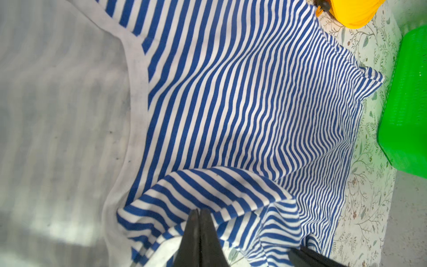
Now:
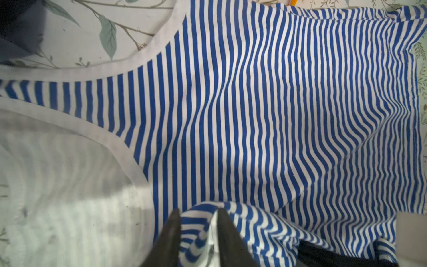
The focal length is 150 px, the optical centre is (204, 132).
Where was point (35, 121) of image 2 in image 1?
out of view
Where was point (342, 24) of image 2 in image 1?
[337, 56]
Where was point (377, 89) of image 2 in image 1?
[340, 119]
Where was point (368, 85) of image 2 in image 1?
[336, 113]
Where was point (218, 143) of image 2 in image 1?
[229, 105]
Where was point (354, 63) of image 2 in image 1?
[334, 92]
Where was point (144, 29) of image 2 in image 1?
out of view
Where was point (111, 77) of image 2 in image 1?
out of view
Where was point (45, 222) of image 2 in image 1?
out of view
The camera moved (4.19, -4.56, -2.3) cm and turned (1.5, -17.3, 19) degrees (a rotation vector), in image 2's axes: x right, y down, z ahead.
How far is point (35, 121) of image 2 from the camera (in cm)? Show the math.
Match in image 1: out of view, so can't triangulate
Estimated depth ≈ 12.9 cm
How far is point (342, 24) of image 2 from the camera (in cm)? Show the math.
Match in image 1: (337, 56)
Lens distortion: small, but non-square pixels can throw off triangulation
Estimated depth ≈ 19.0 cm
